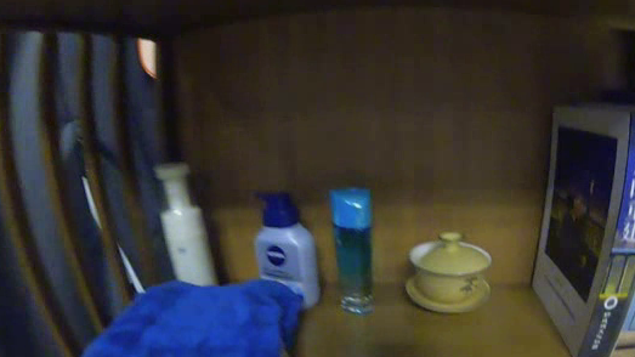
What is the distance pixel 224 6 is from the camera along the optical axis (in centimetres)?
37.5

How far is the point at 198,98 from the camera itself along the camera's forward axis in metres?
0.472

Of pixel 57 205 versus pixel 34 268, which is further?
pixel 57 205

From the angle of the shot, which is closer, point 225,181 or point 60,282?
point 60,282

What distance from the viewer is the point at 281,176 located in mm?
475

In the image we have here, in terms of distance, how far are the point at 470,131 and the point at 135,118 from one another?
1.205 ft

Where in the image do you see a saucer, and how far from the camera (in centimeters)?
(457, 307), 37.3 centimeters

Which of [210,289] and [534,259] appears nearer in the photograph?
[210,289]

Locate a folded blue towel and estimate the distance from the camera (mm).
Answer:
(186, 355), 252 mm

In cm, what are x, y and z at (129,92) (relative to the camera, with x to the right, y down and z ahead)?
(-20.3, -11.8, 39.3)

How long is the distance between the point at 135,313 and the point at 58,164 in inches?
6.46

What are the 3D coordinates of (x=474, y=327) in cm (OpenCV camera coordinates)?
(16.1, 17.0, 35.7)

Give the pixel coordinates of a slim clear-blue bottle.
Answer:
[352, 251]

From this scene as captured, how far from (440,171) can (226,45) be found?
0.306 metres

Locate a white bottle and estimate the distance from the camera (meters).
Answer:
(186,239), 0.413 meters

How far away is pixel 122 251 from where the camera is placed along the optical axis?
363 millimetres

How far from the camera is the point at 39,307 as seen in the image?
0.246 m

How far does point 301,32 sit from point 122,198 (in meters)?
0.281

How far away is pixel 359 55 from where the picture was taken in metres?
0.430

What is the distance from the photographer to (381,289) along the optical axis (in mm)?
460

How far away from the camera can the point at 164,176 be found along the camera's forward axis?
403 mm

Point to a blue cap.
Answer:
(281, 211)
